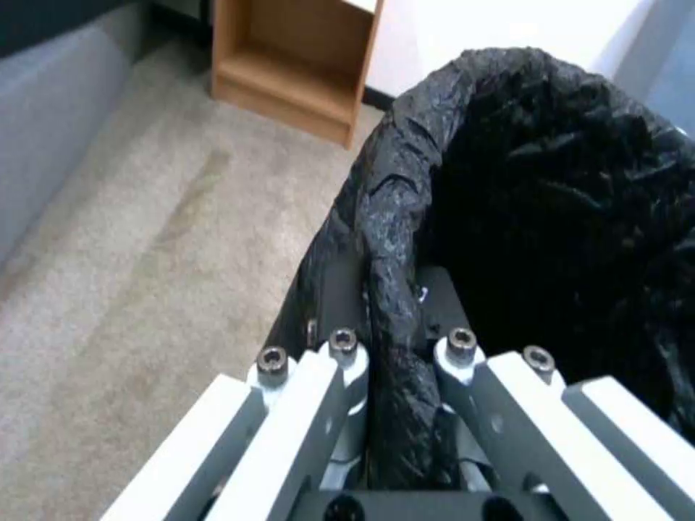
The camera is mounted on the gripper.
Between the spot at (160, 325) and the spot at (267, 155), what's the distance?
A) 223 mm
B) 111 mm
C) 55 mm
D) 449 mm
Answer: D
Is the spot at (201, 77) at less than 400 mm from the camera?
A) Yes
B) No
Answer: B
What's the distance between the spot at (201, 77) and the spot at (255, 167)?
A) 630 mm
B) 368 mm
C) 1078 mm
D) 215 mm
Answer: B
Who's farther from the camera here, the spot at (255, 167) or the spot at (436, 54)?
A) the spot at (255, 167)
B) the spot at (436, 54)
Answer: B
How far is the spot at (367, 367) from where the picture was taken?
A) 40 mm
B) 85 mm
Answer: B
